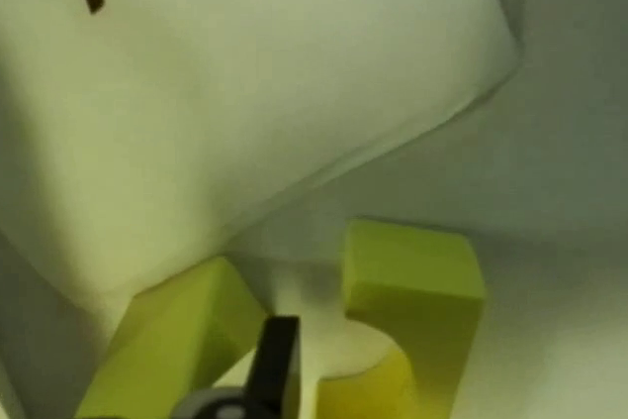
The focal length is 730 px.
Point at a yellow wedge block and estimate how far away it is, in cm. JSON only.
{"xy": [163, 346], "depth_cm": 15.7}
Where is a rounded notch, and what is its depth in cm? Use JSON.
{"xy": [446, 346], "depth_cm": 16.0}
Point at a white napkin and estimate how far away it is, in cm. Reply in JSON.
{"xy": [312, 38], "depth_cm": 15.3}
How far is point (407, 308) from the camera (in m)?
0.15
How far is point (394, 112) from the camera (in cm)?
16.2
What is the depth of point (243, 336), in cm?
17.0
